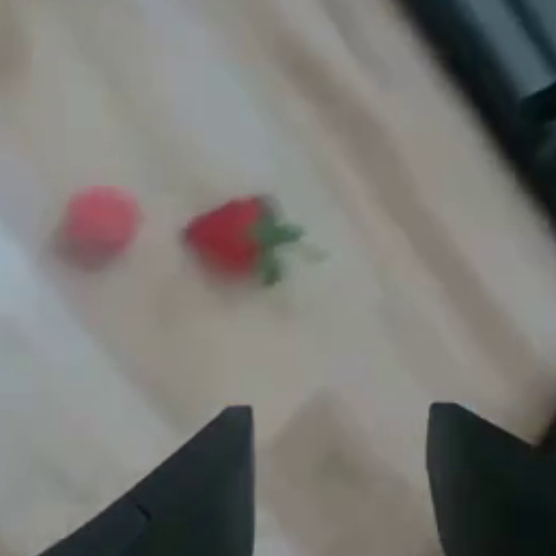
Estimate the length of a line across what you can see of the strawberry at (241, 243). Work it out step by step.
True size ≈ 3.6 cm
Endpoints: (216, 271), (275, 208)
Apparent size = sqrt((275 - 216)^2 + (271 - 208)^2) = 86 px
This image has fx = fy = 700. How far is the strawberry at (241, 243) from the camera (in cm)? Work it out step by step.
Distance from the camera = focal length * true size / apparent size = 700 * 3.6 / 86 = 29.3 cm
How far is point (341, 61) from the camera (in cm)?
35.7
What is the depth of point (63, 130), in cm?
28.0
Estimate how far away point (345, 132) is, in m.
0.349
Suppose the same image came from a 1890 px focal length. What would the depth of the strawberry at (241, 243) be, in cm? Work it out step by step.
Distance from the camera = focal length * true size / apparent size = 1890 * 3.6 / 86 = 79.1 cm
